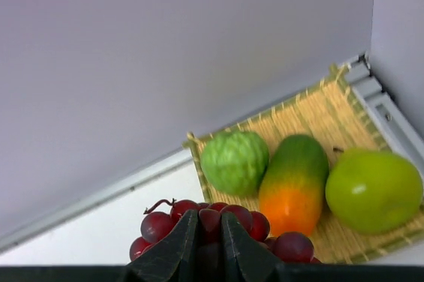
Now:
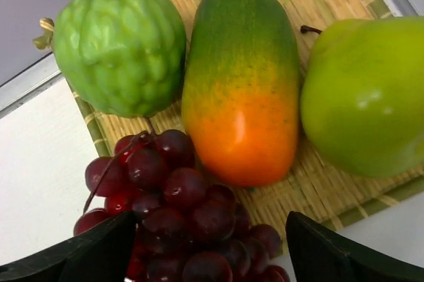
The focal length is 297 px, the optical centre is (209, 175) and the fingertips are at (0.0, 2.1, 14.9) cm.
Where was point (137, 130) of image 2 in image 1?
[233, 201]
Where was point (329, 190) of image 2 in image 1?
[345, 242]
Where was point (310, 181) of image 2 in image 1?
[334, 236]
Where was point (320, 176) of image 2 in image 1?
[340, 233]
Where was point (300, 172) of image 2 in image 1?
[328, 230]
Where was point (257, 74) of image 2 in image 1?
[294, 182]
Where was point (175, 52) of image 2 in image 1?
[262, 165]
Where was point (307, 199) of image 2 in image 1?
[331, 246]
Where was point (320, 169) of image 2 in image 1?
[341, 230]
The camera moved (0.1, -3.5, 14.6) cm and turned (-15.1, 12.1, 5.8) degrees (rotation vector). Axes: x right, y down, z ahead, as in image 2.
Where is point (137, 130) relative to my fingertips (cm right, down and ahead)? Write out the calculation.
Same point in image 1: (233, 201)
Lens distortion: small
Corrected for the turn = (233, 201) rotated by (15.1, -12.1, -5.8) degrees = (168, 123)
Disparity in x = 168 - 137 = 31 px
Pixels from centre = 168 - 209 = -41 px
Depth = (focal length * move right - pixels from centre * move ahead) / disparity = (297 * 0.1 - (-41) * 14.6) / 31 = (29.7 - (-598.6)) / 31 = 628.3 / 31 = 20.3 cm
Right of the camera = (x - centre x) * depth / focal length = (137 - 209) * 20.3 / 297 = -4.9 cm
Down from the camera = (y - centre y) * depth / focal length = (130 - 175) * 20.3 / 297 = -3.1 cm
Offset = (right, down, depth) - fingertips = (-4.9, -3.1, 20.3) - (0.0, 2.1, 14.9) = (-4.9, -5.2, 5.4) cm
Between the fingers? no
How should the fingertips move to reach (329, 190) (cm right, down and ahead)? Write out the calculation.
Same point in image 1: (345, 242)
Lens distortion: small
Corrected for the turn = (345, 242) rotated by (15.1, -12.1, -5.8) degrees = (275, 151)
Disparity in x = 275 - 329 = -54 px
Pixels from centre = 275 - 209 = 66 px
Depth = (focal length * move right - pixels from centre * move ahead) / disparity = (297 * 0.1 - 66 * 14.6) / (-54) = (29.7 - 963.6) / (-54) = -933.9 / (-54) = 17.3 cm
Right of the camera = (x - centre x) * depth / focal length = (329 - 209) * 17.3 / 297 = 7.0 cm
Down from the camera = (y - centre y) * depth / focal length = (190 - 175) * 17.3 / 297 = 0.9 cm
Offset = (right, down, depth) - fingertips = (7.0, 0.9, 17.3) - (0.0, 2.1, 14.9) = (7.0, -1.2, 2.4) cm
Between the fingers? no
